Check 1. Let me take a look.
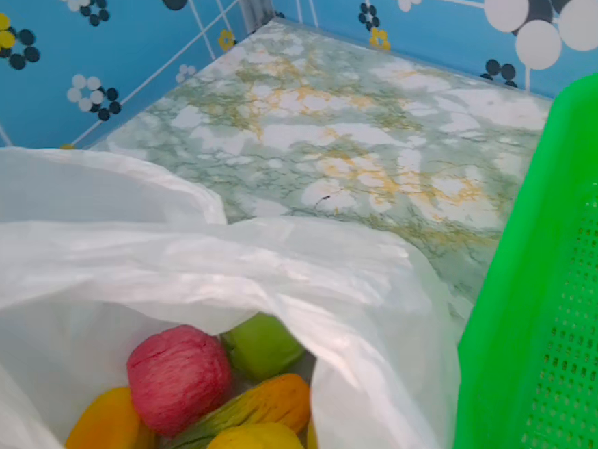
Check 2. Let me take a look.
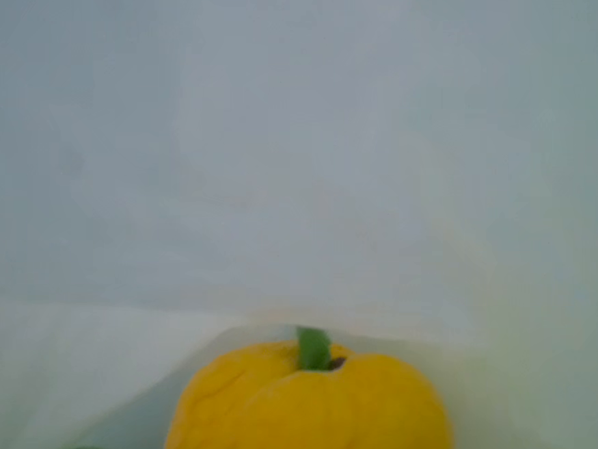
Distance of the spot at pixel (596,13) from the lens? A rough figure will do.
It's about 0.19 m away.

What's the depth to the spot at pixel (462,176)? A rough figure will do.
I'd estimate 0.18 m.

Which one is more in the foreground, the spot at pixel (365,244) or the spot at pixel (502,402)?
The spot at pixel (502,402) is closer to the camera.

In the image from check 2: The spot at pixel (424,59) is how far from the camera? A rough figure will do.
Close to 0.21 m.

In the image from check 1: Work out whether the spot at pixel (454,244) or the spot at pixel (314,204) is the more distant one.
My answer is the spot at pixel (314,204).

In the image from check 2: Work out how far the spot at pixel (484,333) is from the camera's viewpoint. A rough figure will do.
The camera is 0.15 m from the spot at pixel (484,333).

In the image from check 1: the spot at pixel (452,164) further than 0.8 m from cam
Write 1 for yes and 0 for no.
0

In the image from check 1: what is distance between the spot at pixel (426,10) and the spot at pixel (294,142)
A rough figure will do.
About 0.25 m, straight-line.

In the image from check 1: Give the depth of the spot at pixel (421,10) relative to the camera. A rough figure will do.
0.60 m, roughly.

